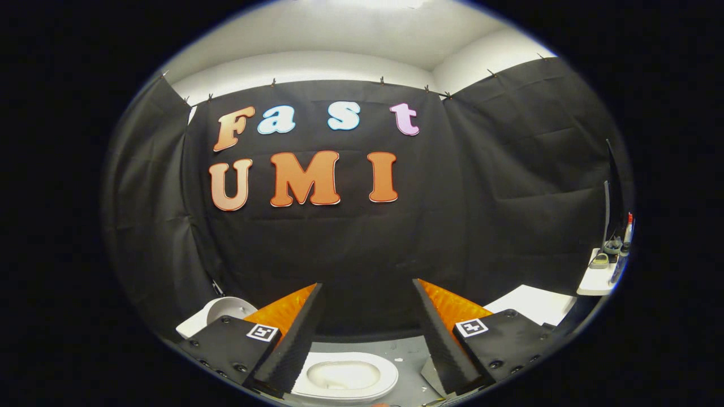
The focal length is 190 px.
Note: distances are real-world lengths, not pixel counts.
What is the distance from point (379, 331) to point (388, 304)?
0.321 meters

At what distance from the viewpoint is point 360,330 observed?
1087mm

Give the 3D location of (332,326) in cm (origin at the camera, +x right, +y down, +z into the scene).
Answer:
(-24.7, 93.8, 105.4)

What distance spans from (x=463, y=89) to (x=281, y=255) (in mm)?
1929

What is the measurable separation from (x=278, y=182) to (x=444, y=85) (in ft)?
7.337

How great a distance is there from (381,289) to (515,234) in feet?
3.105

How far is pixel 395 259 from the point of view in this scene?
1102 millimetres

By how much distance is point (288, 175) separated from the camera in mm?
976

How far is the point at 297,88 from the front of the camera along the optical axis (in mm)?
1017

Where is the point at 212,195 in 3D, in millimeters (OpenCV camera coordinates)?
(-992, -115, 878)

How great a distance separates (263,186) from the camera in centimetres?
94.7

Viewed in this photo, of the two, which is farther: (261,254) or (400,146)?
(400,146)

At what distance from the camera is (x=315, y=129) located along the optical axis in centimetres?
103.1

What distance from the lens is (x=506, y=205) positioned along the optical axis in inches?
36.76

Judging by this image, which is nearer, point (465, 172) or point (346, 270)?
point (346, 270)

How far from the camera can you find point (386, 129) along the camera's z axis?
3.736 ft

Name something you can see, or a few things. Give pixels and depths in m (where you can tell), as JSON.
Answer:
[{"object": "black cloth wall", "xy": [339, 248], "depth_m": 1.033}, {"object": "toilet", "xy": [345, 377]}, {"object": "grey floor", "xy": [410, 362]}, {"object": "small white shelf", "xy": [594, 281]}]
